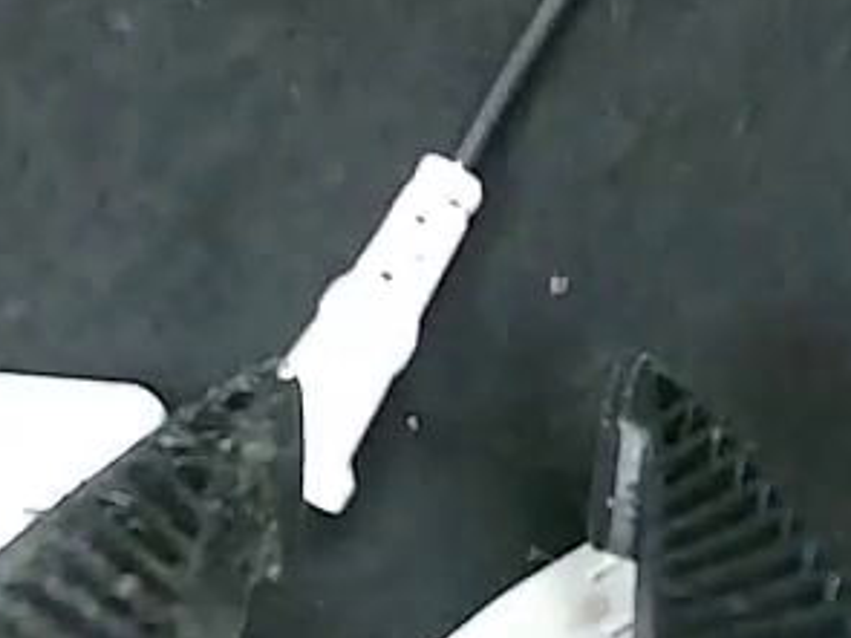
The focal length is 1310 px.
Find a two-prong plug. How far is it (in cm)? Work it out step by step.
Pixel: (382, 319)
Edge pixels: (317, 304), (415, 347)
Size in pixels = √((415 - 317)² + (347 - 304)²) = 107 px
Real size ≈ 1.3 cm
Distance from the camera = focal length · real size / size in pixels = 1310 · 1.3 / 107 = 15.9 cm
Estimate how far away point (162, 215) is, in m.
0.155
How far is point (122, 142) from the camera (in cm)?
15.3
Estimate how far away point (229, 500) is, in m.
0.113
